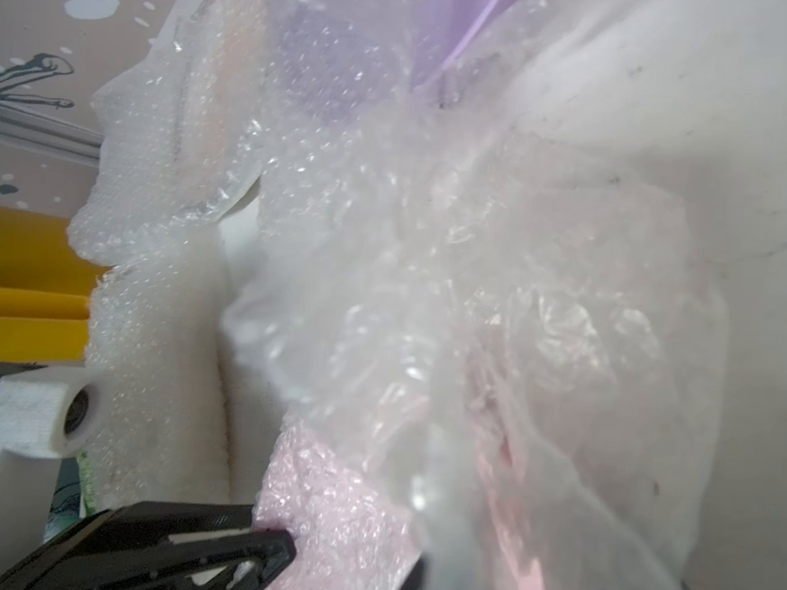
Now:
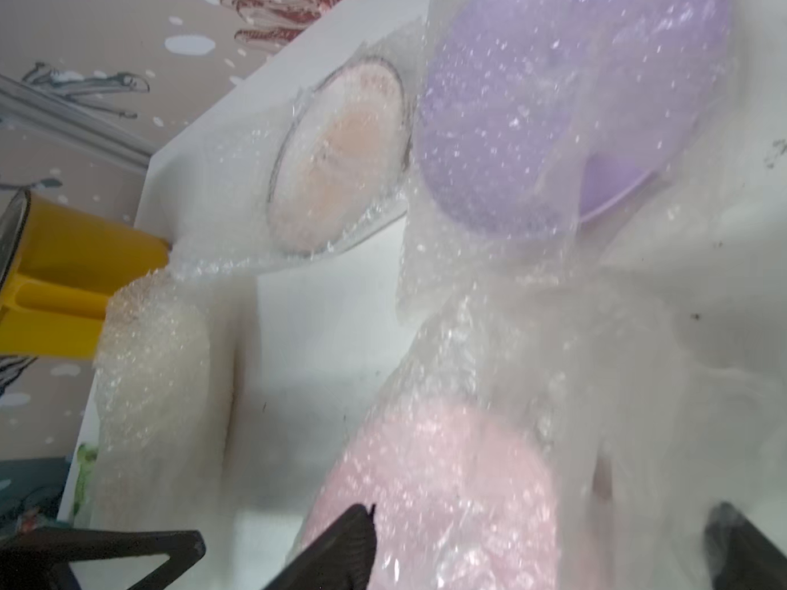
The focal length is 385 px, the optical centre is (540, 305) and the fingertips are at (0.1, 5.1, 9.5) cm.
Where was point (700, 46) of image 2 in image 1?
out of view
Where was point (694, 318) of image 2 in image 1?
[612, 182]
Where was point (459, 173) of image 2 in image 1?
[310, 54]
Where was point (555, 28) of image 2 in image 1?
out of view
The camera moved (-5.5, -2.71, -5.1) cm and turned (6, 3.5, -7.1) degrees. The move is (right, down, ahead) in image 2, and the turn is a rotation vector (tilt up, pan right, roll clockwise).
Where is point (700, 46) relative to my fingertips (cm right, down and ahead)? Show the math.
In image 1: out of view, so can't triangulate
Estimated depth ≈ 17.8 cm
Right of the camera ≈ 7.4 cm
Down from the camera ≈ -11.2 cm
Offset = (right, down, depth) - fingertips = (7.4, -11.2, 17.8) - (0.1, 5.1, 9.5) = (7.3, -16.3, 8.3) cm
Would closing now pinch that exact spot? no
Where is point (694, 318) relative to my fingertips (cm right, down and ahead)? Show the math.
In image 1: (612, 182)
Lens distortion: small
Corrected for the turn = (612, 182) rotated by (-6, -3.5, 7.1) degrees = (598, 234)
Disparity in x = 598 - 694 = -96 px
Pixels from centre = 598 - 540 = 58 px
Depth = (focal length · move right - pixels from centre · move ahead) / disparity = (385 · (-5.5) - 58 · (-5.1)) / (-96) = (-2117.5 - (-295.8)) / (-96) = -1821.7 / (-96) = 19.0 cm
Right of the camera = (x - centre x) · depth / focal length = (694 - 540) · 19.0 / 385 = 7.6 cm
Down from the camera = (y - centre y) · depth / focal length = (318 - 305) · 19.0 / 385 = 0.6 cm
Offset = (right, down, depth) - fingertips = (7.6, 0.6, 19.0) - (0.1, 5.1, 9.5) = (7.5, -4.5, 9.5) cm
Would closing now pinch that exact spot? no
